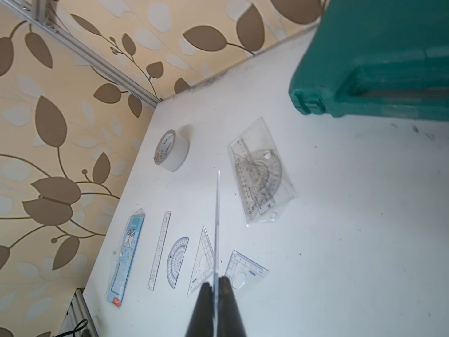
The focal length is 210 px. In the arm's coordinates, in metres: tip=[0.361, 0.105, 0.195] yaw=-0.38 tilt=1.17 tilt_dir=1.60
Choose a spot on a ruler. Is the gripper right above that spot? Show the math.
Ruler: pixel (168, 213)
Going straight down, the gripper lands at: (337, 304)
Gap right in the image ~ -0.320 m
Gap up in the image ~ 0.178 m
Image right, in the arm's axes = (cos(yaw), sin(yaw)) = (cos(-0.38), sin(-0.38)) = (0.929, -0.371)
Image up, in the arm's axes = (-sin(yaw), cos(yaw)) = (0.371, 0.929)
Move = gap right * image right + gap up * image up = -0.320 * (0.929, -0.371) + 0.178 * (0.371, 0.929) = (-0.231, 0.284) m
New position = tip + move = (0.361, 0.105) + (-0.231, 0.284) = (0.130, 0.389) m
Length of the move = sqrt((-0.231)**2 + 0.284**2) = 0.366 m
Lined up (within 0.02 m)? 0.366 >= 0.02, so no
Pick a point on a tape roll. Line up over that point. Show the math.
Tape roll: pixel (174, 145)
Going straight down, the gripper lands at: (337, 304)
Gap right in the image ~ -0.269 m
Gap up in the image ~ 0.319 m
Image right, in the arm's axes = (cos(yaw), sin(yaw)) = (cos(-0.38), sin(-0.38)) = (0.929, -0.371)
Image up, in the arm's axes = (-sin(yaw), cos(yaw)) = (0.371, 0.929)
Move = gap right * image right + gap up * image up = -0.269 * (0.929, -0.371) + 0.319 * (0.371, 0.929) = (-0.132, 0.396) m
New position = tip + move = (0.361, 0.105) + (-0.132, 0.396) = (0.229, 0.501) m
Length of the move = sqrt((-0.132)**2 + 0.396**2) = 0.417 m
Lined up before moving (within 0.02 m)? 0.417 >= 0.02, so no
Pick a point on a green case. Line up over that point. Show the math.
Green case: pixel (403, 57)
Going straight down, the gripper lands at: (337, 304)
Gap right in the image ~ 0.128 m
Gap up in the image ~ 0.185 m
Image right, in the arm's axes = (cos(yaw), sin(yaw)) = (cos(-0.38), sin(-0.38)) = (0.929, -0.371)
Image up, in the arm's axes = (-sin(yaw), cos(yaw)) = (0.371, 0.929)
Move = gap right * image right + gap up * image up = 0.128 * (0.929, -0.371) + 0.185 * (0.371, 0.929) = (0.188, 0.124) m
New position = tip + move = (0.361, 0.105) + (0.188, 0.124) = (0.549, 0.229) m
Length of the move = sqrt(0.188**2 + 0.124**2) = 0.225 m
Lined up before moving (within 0.02 m)? 0.225 >= 0.02, so no
